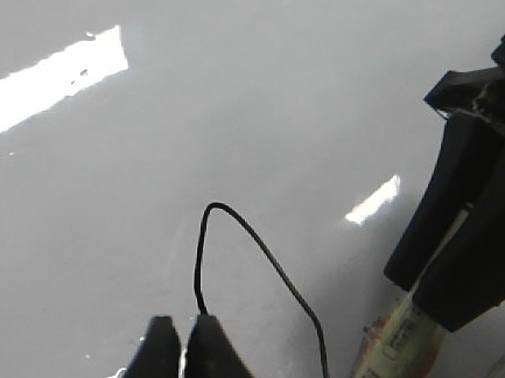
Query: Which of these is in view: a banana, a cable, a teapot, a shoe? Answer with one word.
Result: Cable
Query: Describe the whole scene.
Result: A plain grey surface fills most of the view, with bright white patches at the upper left and toward the right. A thin black cord bends up and over near the bottom middle, above some dark shapes at the lower edge. Black gripper parts come in from the right, near a pale object with reddish-brown edges.
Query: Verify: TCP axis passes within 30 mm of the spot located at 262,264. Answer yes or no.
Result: no
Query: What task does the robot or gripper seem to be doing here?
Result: Possibly handling a cable
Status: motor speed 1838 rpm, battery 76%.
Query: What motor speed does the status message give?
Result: 1838 rpm
